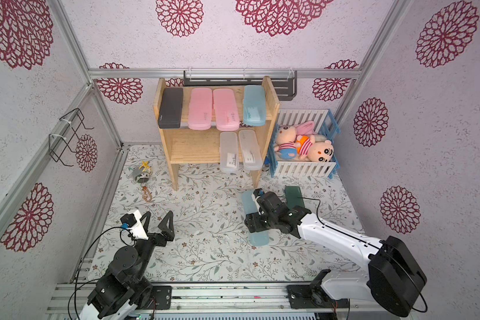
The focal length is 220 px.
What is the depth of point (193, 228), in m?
0.923
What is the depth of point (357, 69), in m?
0.962
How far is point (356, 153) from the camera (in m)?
1.034
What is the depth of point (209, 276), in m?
0.804
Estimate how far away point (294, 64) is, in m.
0.941
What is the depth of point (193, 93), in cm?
78.6
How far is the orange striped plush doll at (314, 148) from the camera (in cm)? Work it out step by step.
Edge pixels: (314, 134), (314, 161)
Real size ≈ 13.6 cm
Size in the image = 161 - 134 = 27 px
Distance = focal length * real size / size in the image = 220 * 13.6 / 27 = 110.8 cm
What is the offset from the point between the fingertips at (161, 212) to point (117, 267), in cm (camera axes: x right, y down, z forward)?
-5.7, 8.3, -20.5
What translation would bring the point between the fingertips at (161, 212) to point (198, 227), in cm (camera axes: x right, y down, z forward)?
11.1, 10.9, 20.6
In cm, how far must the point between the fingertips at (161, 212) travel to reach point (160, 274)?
26.3
